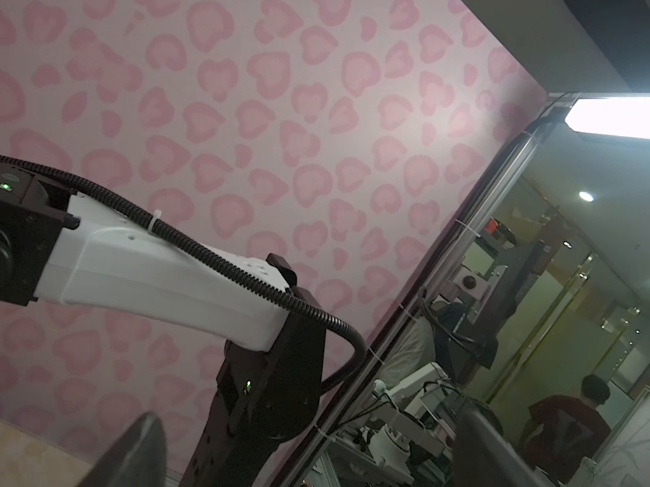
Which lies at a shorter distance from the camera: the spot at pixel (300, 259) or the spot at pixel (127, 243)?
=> the spot at pixel (127, 243)
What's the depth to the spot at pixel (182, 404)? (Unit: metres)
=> roughly 0.770 m
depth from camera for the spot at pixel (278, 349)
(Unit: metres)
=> roughly 0.340 m
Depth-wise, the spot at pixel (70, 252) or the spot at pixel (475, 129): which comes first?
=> the spot at pixel (70, 252)
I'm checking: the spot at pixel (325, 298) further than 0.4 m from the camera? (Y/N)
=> Y
